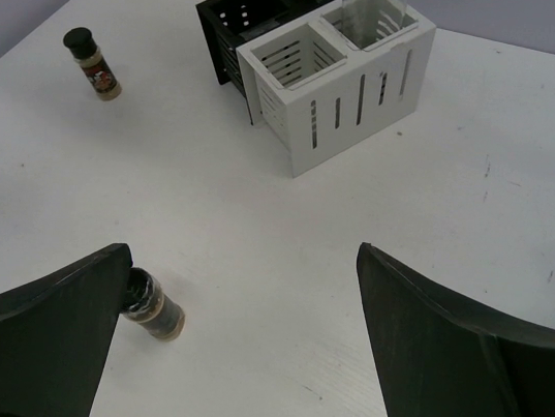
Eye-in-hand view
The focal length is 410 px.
Is the small dark-capped shaker seen at [95, 63] or is the brown-filled jar seen at [154, 308] the farther one from the camera?
=> the small dark-capped shaker
How far is it from point [420, 204] over to the brown-filled jar seen at [154, 308]? Give it in inches. Roughly is fine. Spell it out.
=> twelve inches
depth of the white rack seen at [342, 89]
Give it in inches. Roughly is fine. Spell it out.
=> seventeen inches
Point [286, 258] — depth? Give it in inches. Roughly is fine. Spell it out.
=> eighteen inches
Please report the distance between the lens and point [390, 208]. Give it in inches. Roughly is fine. Spell it out.
=> eighteen inches
